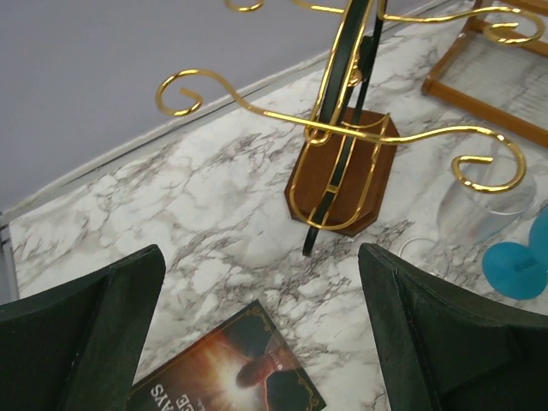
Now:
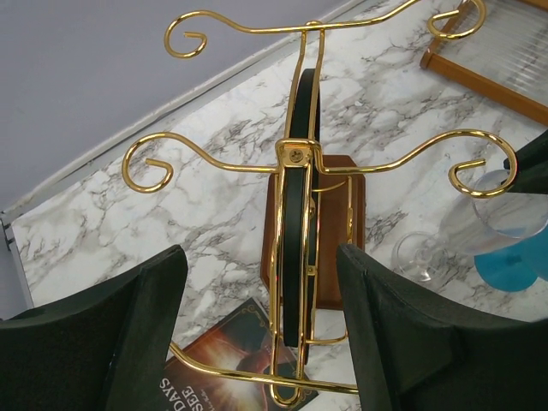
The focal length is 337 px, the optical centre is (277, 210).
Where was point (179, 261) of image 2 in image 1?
on the gripper
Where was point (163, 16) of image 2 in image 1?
[188, 30]
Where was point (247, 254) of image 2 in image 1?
[253, 258]
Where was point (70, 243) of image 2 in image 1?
[69, 244]
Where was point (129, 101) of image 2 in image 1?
[145, 110]
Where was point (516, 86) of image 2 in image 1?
[510, 111]
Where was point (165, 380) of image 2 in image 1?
[159, 387]
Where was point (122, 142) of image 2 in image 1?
[133, 150]
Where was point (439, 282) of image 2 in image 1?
hidden
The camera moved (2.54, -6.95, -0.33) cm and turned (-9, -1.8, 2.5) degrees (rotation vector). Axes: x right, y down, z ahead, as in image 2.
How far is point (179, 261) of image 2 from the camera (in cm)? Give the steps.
Same point in image 1: it moves with the camera, so can't triangulate
Estimated depth ≈ 13.7 cm
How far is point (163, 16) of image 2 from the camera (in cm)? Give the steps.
Same point in image 1: (188, 30)
Lens distortion: small
Without the rotation = (188, 30) rotated by (9, 1.8, -2.5) degrees = (181, -38)
Shift in y = -38 − 16 = -54 px
Pixels from centre = -38 − 210 = -248 px
Depth = (focal length × move down − pixels from centre × move ahead) ÷ shift = (337 × (-6.95) − (-248) × (-0.33)) ÷ (-54) = (-2342.15 − 81.84) ÷ (-54) = -2423.99 ÷ (-54) = 44.9 cm
